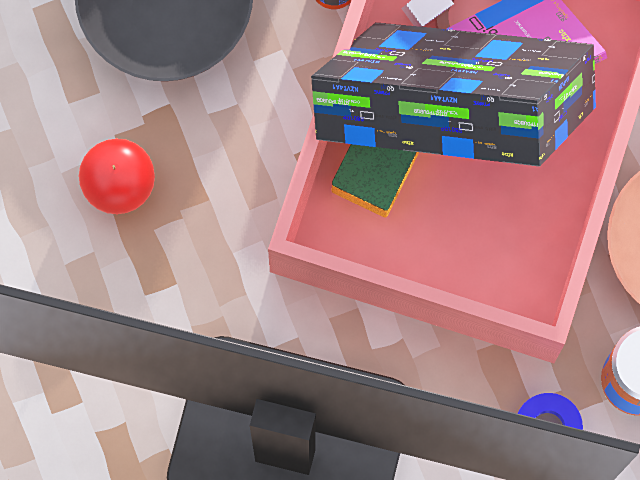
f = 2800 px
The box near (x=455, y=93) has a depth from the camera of 2.63 metres.
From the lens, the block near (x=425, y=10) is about 2.82 metres away.
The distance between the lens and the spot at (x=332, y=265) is 2.71 metres.
